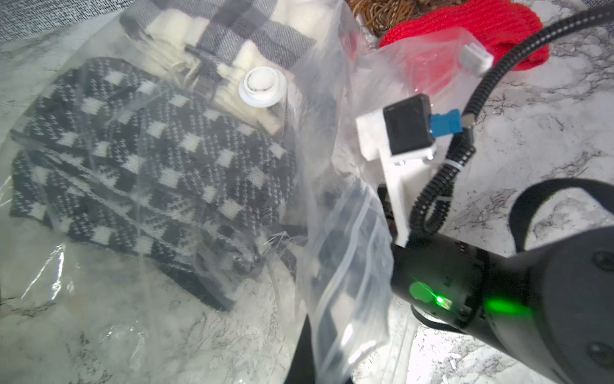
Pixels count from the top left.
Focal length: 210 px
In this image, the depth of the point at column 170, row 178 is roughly 8 inches.
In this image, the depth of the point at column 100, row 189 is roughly 8 inches.
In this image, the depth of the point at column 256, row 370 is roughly 9 inches.
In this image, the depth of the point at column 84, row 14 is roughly 13 inches.
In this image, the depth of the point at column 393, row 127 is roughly 5 inches.
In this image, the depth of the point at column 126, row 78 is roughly 9 inches.
